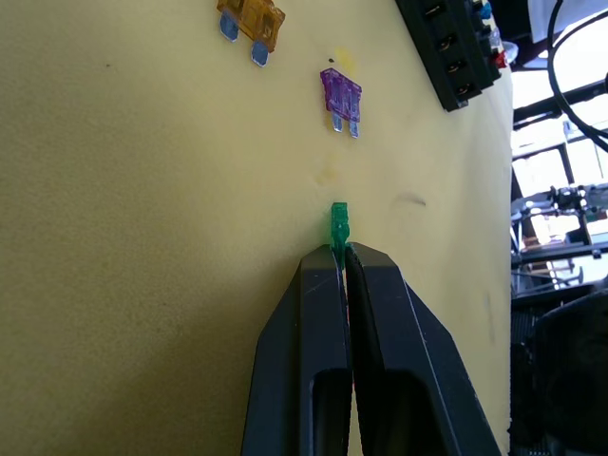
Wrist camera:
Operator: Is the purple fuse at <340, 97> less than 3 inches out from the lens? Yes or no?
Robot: No
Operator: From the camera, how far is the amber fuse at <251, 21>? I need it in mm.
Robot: Approx. 98 millimeters
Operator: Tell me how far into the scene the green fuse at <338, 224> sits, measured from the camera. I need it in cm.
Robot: Approx. 10.3 centimeters
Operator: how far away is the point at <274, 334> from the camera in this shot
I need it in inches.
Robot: Approx. 2.8 inches
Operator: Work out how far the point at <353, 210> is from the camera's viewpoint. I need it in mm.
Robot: Approx. 117 millimeters
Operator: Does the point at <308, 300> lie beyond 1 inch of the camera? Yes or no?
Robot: Yes
